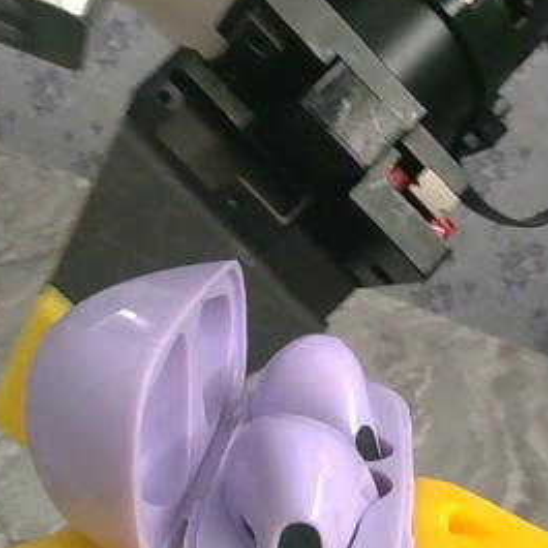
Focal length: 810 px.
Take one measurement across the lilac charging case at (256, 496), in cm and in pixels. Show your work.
True size ~ 3.2 cm
Edges: (48, 496), (412, 496)
Size in the image = 412 - 48 = 364 px
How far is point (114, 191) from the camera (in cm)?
15.2
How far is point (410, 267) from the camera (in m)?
0.146
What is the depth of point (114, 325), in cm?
6.8
